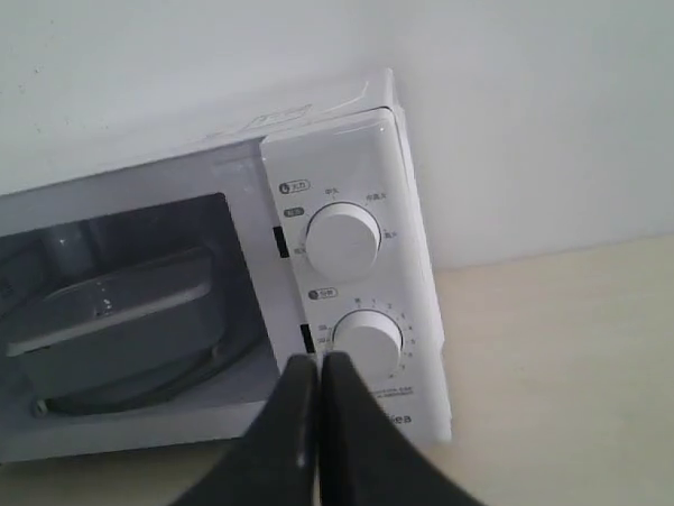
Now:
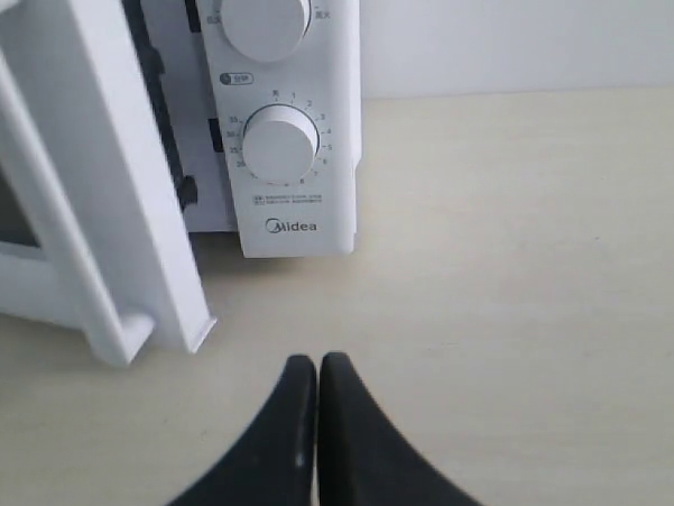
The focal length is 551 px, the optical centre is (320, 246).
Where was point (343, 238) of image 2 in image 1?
[439, 426]
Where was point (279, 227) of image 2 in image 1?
hidden
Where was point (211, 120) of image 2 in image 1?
[302, 326]
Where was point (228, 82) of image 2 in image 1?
[315, 297]
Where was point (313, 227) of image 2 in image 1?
[407, 419]
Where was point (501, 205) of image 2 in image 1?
[599, 372]
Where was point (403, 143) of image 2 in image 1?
[483, 313]
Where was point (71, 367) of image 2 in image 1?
out of view
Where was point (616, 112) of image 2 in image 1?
out of view
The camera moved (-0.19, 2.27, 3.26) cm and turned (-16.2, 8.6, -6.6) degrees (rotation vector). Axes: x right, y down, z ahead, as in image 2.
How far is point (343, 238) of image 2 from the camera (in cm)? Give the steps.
Match in image 1: (439, 426)
Lens distortion: small
Without the rotation = (439, 426) rotated by (16.2, -8.6, 6.6) degrees = (339, 269)
Parallax in y = 269 - 238 = 31 px
Pixels from centre = 269 - 246 = 23 px
Depth = (focal length × move down - pixels from centre × move ahead) / parallax = (551 × 2.27 - 23 × 3.26) / 31 = (1250.77 - 74.98) / 31 = 1175.79 / 31 = 37.9 cm
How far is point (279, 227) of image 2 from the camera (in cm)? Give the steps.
Match in image 1: hidden, so can't triangulate
Depth ≈ 38.0 cm
